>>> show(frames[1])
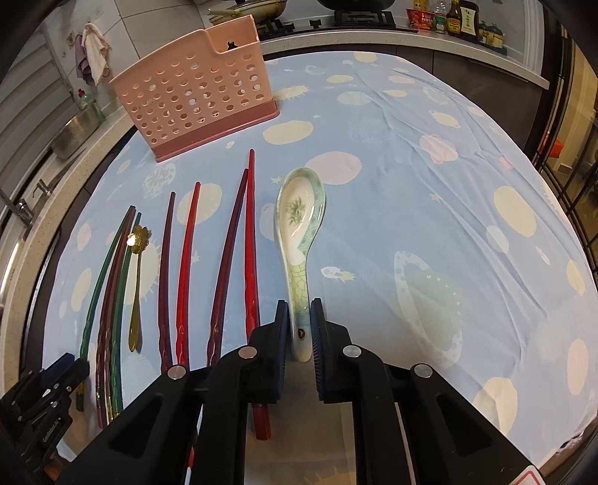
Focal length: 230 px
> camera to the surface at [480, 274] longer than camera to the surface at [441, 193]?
No
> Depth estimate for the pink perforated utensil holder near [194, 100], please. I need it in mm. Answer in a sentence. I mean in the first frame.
It's about 210 mm away.
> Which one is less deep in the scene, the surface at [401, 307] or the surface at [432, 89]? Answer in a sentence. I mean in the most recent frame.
The surface at [401, 307] is in front.
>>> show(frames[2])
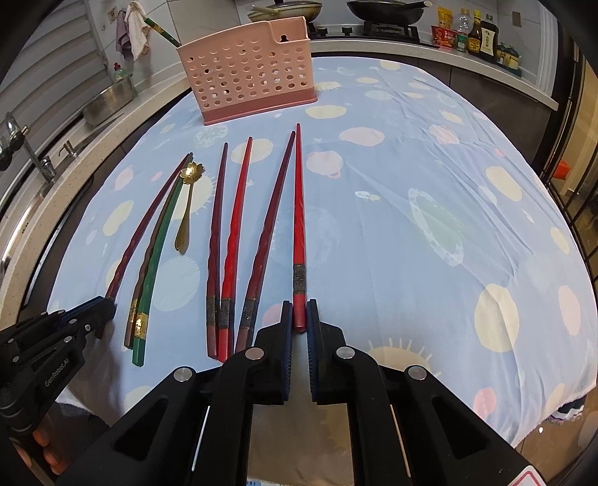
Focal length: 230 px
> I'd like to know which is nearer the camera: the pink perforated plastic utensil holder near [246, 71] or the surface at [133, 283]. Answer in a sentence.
The surface at [133, 283] is closer to the camera.
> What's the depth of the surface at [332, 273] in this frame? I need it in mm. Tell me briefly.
Depth: 143 mm.
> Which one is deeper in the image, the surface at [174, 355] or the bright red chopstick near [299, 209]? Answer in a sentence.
The bright red chopstick near [299, 209], it's more distant.
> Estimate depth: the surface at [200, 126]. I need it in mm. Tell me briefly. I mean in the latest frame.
Somewhere near 312 mm.
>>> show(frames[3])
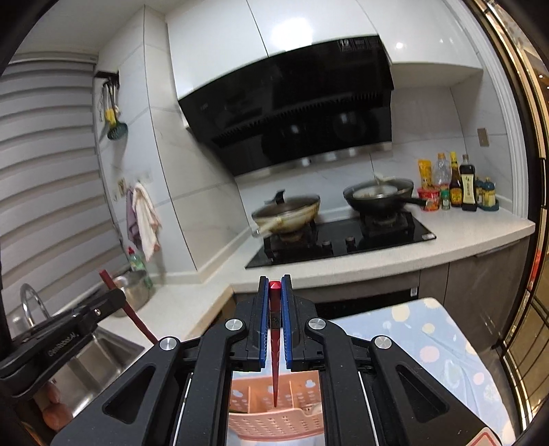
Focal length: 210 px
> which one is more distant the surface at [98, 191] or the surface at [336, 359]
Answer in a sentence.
The surface at [98, 191] is the farther one.
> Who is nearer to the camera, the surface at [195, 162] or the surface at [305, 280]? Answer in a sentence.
Pretty sure it's the surface at [305, 280].
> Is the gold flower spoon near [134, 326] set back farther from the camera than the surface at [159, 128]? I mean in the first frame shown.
No
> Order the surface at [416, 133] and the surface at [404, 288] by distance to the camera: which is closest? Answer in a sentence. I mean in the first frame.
The surface at [404, 288] is closer.
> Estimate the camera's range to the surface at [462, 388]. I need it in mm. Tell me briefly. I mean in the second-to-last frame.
88 mm or so.
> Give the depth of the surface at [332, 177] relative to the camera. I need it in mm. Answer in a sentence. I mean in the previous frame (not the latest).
That's 192 mm.
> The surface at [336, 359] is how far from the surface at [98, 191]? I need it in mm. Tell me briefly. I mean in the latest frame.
Approximately 1215 mm.
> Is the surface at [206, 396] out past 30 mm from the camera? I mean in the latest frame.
Yes
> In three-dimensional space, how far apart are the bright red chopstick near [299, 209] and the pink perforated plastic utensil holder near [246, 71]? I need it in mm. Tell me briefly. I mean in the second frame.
Close to 243 mm.
